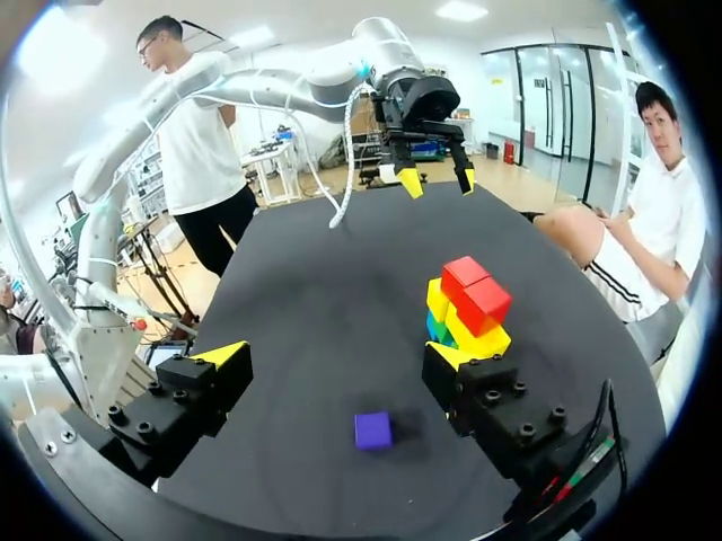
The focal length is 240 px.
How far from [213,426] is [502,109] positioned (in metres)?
5.29

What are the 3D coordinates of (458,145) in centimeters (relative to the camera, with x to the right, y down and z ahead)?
(17.4, -18.0, 30.7)

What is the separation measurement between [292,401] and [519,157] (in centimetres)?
497.1

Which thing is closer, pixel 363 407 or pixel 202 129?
pixel 363 407

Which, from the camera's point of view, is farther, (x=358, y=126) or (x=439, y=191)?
(x=358, y=126)

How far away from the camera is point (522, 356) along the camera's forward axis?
206 millimetres

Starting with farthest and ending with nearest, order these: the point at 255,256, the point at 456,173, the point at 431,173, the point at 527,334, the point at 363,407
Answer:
1. the point at 431,173
2. the point at 255,256
3. the point at 456,173
4. the point at 527,334
5. the point at 363,407

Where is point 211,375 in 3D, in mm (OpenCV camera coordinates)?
(-48, 41, 69)

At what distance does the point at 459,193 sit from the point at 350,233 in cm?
34.5

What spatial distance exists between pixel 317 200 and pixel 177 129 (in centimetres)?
58.4

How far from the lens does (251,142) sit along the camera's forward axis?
12.053 feet

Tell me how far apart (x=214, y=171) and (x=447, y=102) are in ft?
2.60

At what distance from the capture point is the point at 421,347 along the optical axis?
25.2 cm

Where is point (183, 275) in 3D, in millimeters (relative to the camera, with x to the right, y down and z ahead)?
(-1563, 128, 1914)

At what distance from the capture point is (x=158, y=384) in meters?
0.06

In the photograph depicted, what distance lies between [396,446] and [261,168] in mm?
3008

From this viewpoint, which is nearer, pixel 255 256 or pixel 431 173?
pixel 255 256

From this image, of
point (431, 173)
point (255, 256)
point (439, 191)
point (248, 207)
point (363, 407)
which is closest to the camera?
point (363, 407)

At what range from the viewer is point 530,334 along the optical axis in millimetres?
225

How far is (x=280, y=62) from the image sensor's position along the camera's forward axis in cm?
38.7

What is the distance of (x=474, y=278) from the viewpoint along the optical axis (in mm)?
165

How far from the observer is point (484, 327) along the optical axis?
148 millimetres

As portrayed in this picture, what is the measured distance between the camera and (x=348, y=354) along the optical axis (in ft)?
0.86
